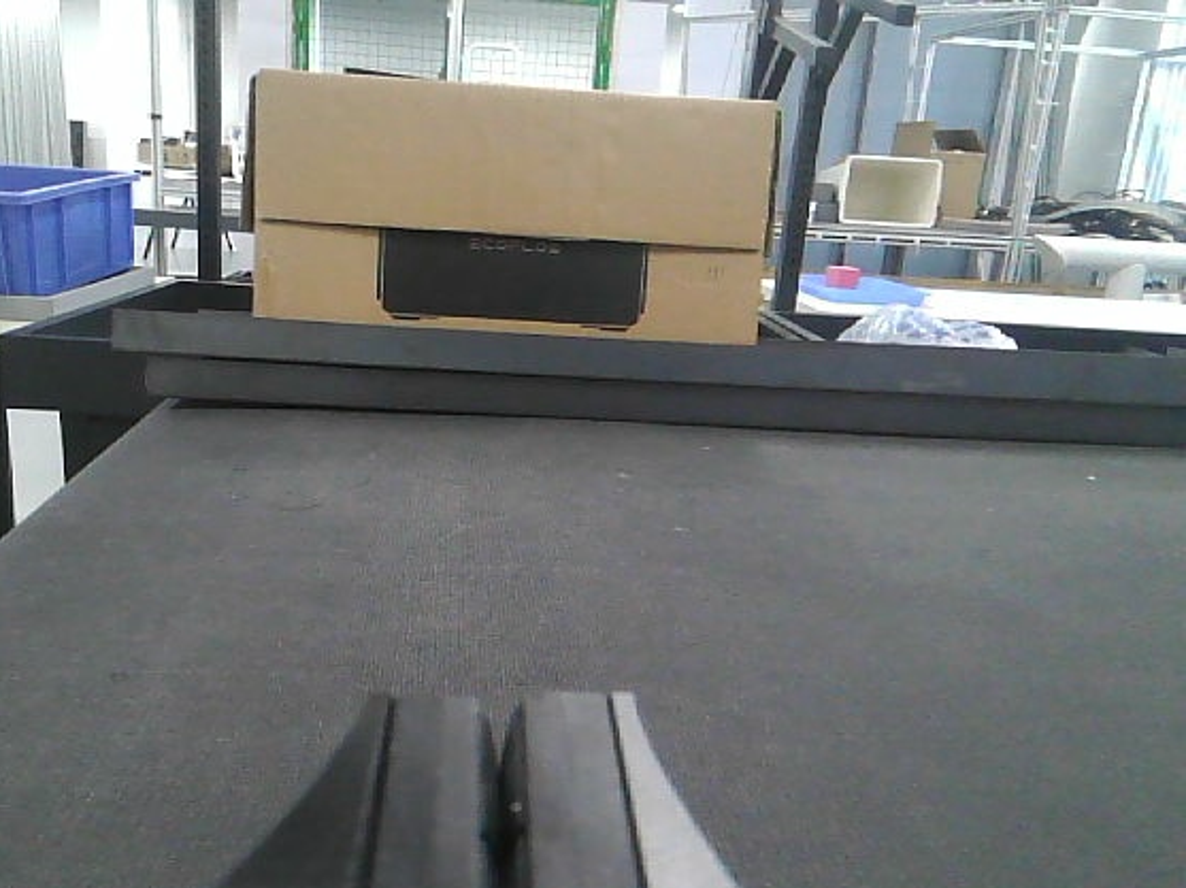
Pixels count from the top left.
**Bucketing x into two bins where bin 0 is the right half, which does the blue bin at pixel (20,228) fall in, column 1 or column 0?**
Column 1

**To reach the plastic bag at pixel (899,324) from the image centre, should the gripper move away from or towards the image's right edge?**
Towards

